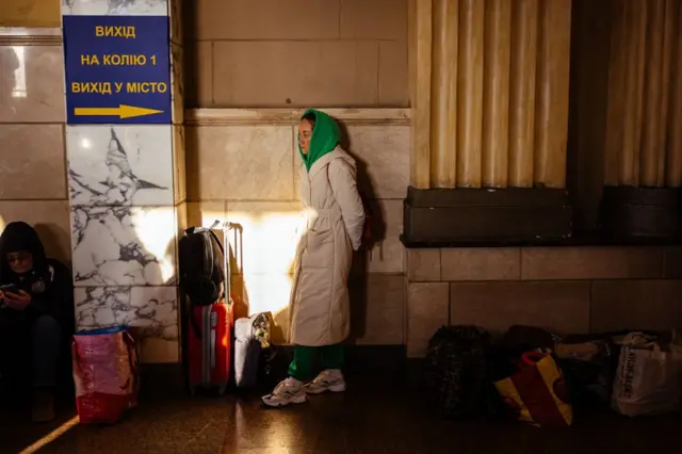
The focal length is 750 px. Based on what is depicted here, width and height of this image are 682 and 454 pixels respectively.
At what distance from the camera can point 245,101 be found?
5.17 m

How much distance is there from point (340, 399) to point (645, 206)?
238 centimetres

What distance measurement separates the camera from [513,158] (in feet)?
16.0

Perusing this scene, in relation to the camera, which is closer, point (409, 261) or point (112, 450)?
point (112, 450)

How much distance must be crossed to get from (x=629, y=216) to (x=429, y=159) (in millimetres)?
1416

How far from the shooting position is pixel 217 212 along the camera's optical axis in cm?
519

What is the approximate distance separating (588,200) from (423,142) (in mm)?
1376

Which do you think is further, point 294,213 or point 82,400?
point 294,213

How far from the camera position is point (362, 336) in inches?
208

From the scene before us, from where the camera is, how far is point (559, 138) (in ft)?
15.9

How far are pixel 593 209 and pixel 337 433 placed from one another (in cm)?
249

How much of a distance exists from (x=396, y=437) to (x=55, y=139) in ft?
9.73

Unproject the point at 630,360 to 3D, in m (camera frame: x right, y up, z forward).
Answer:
(1.71, -0.79, 4.41)

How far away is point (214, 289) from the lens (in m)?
4.80

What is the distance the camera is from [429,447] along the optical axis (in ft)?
13.3

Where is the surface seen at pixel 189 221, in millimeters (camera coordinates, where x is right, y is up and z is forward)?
(-1057, 41, 5203)

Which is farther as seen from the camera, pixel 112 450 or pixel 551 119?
pixel 551 119

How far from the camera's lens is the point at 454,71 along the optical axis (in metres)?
4.77

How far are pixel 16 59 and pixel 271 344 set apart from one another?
254 centimetres

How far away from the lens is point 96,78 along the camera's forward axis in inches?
183

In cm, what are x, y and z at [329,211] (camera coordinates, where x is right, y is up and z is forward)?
(-7, 10, 480)
